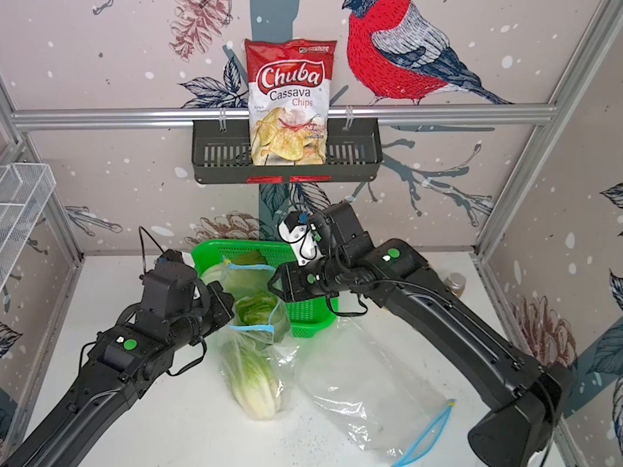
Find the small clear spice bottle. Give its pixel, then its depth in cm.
(456, 283), 101.6 cm
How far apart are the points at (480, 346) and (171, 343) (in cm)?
37.5
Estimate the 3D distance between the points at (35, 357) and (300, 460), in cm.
70.2
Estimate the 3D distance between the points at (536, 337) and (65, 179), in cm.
124.1
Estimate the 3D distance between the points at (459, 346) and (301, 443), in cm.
48.3
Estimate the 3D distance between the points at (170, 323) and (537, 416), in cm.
42.7
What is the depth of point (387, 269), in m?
0.536
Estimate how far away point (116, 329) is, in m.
0.553
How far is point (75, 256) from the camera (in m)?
1.254
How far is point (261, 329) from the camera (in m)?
0.717
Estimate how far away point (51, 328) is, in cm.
113.4
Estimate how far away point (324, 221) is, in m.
0.592
